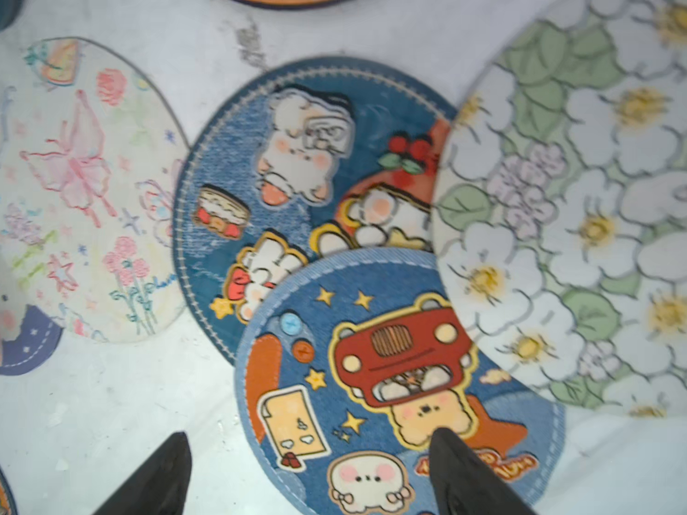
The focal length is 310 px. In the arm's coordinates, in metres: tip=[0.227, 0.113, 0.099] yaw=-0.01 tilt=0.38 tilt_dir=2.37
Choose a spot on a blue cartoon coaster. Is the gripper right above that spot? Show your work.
Blue cartoon coaster: at (364, 367)
Spot straight below the gripper: (352, 334)
Gap right in the image ≈ 0.008 m
Gap up in the image ≈ -0.019 m
Image right, in the arm's axes = (cos(yaw), sin(yaw)) = (cos(-0.01), sin(-0.01)) = (1.000, -0.010)
Image up, in the arm's axes = (-sin(yaw), cos(yaw)) = (0.010, 1.000)
Move = gap right × image right + gap up × image up = 0.008 × (1.000, -0.010) + (-0.019) × (0.010, 1.000) = (0.008, -0.019) m
Goal = tip + move = (0.227, 0.113) + (0.008, -0.019) = (0.235, 0.094) m
Length of the move = √(0.008² + (-0.019)²) = 0.021 m
Lined up (within 0.02 m)? 0.021 ≥ 0.02, so no
